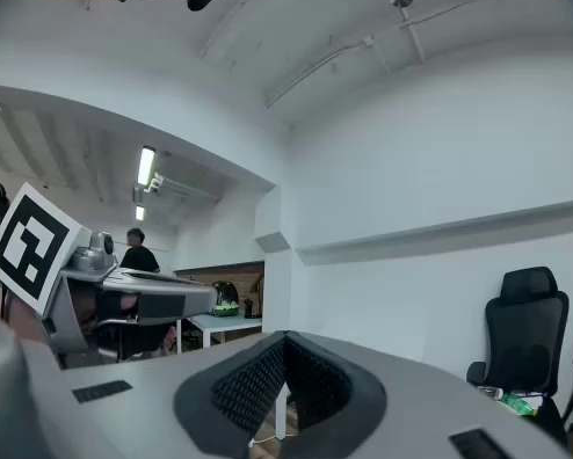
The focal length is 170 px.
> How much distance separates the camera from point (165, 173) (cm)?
Approximately 313 cm.
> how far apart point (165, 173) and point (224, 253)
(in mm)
About 2134 mm, straight-line.
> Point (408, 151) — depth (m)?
Maybe 1.09 m.
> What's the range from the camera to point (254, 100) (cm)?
About 186 cm.
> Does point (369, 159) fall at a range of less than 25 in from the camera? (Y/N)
N
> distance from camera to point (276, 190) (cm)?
181 cm.
